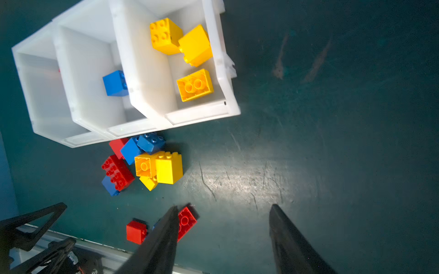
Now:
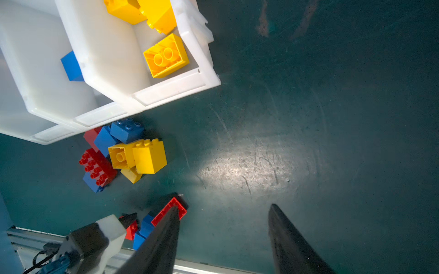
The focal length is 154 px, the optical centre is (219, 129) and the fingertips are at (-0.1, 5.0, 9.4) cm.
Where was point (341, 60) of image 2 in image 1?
[341, 104]
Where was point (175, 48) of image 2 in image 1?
[204, 80]
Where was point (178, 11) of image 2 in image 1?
[218, 61]
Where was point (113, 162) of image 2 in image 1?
[137, 170]
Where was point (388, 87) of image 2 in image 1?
[380, 130]
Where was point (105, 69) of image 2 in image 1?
[148, 93]
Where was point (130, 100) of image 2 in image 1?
[162, 119]
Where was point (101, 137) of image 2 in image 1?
[128, 146]
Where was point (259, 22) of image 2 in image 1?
[275, 66]
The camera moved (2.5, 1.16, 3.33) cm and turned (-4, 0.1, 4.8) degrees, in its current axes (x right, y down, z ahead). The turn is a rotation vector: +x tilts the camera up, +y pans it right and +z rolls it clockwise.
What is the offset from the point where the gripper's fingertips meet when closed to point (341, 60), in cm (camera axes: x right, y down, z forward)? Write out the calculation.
In image 1: (341, 104)
Lens distortion: small, but non-square pixels can throw off triangulation
Depth: about 16.2 cm
Right of the camera: about 12.8 cm
Down from the camera: about -6.8 cm
From the fingertips = (right, down, depth) - fingertips = (12.8, -6.8, 16.2) - (-0.1, 5.0, 9.4) = (12.9, -11.8, 6.8) cm
If I closed now, would that point be between the fingertips? no
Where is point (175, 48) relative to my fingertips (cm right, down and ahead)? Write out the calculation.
In image 1: (204, 80)
Lens distortion: small
Corrected for the turn = (204, 80) rotated by (4, -0.1, -4.8) degrees = (199, 69)
Shift in x = 199 - 175 = 24 px
Pixels from centre = 199 - 219 = -20 px
Depth = (focal length * move right - pixels from centre * move ahead) / shift = (154 * 2.5 - (-20) * 3.33) / 24 = (385 - (-66.6)) / 24 = 451.6 / 24 = 18.8 cm
Right of the camera: about -5.4 cm
Down from the camera: about -9.2 cm
From the fingertips = (right, down, depth) - fingertips = (-5.4, -9.2, 18.8) - (-0.1, 5.0, 9.4) = (-5.3, -14.2, 9.4) cm
If I closed now, would that point be between the fingertips? no
